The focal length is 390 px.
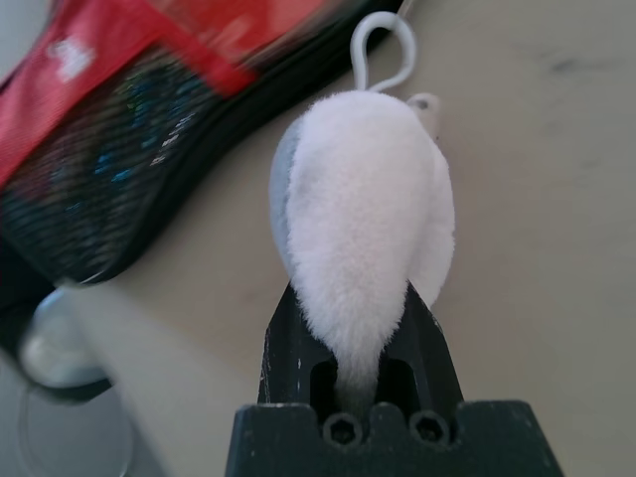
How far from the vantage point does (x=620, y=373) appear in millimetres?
126

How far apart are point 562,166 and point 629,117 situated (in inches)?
0.96

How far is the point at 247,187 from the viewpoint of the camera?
0.551ft

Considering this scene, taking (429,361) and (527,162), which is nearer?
(429,361)

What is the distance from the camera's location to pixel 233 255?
0.557ft

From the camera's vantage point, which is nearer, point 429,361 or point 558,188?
point 429,361

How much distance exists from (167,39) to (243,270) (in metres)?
0.101

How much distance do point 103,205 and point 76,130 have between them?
0.035m

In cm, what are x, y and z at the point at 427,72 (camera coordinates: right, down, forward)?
(4.4, -6.3, 14.8)

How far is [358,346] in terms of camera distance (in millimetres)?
83

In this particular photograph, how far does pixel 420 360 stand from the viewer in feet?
0.256

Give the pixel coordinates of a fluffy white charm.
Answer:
[363,190]

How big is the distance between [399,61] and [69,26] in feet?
0.494

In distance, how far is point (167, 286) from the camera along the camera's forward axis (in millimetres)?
179

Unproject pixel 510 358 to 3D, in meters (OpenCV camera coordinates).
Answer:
(0.069, 0.042, 0.136)

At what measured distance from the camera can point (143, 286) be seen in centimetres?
18.2

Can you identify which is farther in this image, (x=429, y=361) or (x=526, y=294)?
(x=526, y=294)

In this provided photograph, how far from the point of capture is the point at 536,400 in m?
0.133
